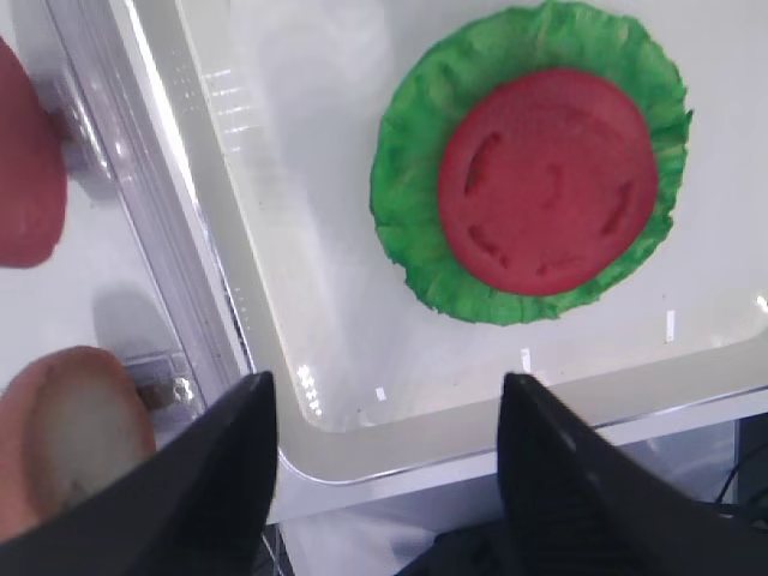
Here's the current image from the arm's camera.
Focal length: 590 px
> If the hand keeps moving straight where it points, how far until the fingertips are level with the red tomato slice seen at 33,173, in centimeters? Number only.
9.0
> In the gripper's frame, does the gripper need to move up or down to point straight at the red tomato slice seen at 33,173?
up
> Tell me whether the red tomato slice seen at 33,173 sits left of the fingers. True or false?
True.
